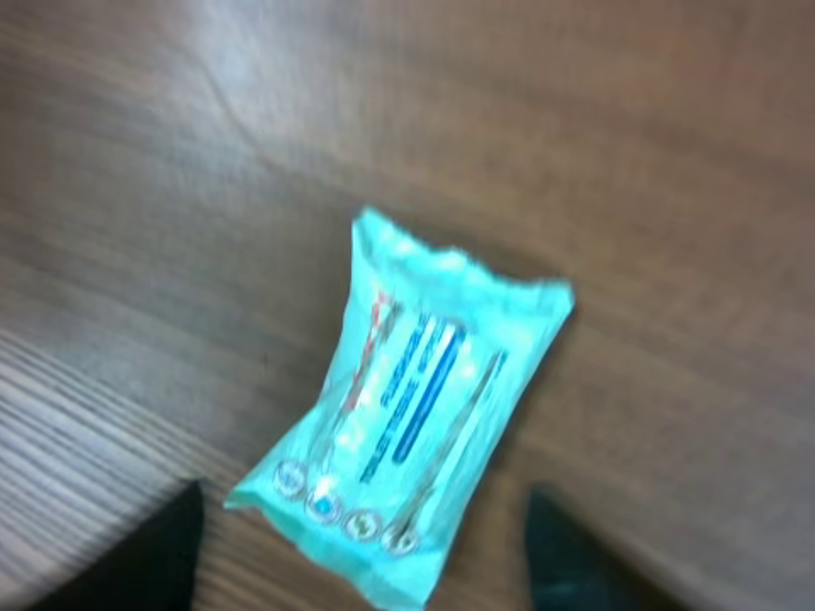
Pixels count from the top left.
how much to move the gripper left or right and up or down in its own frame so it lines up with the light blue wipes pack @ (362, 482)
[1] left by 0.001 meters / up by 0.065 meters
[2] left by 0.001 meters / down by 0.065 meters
2
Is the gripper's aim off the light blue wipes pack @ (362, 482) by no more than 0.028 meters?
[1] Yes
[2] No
2
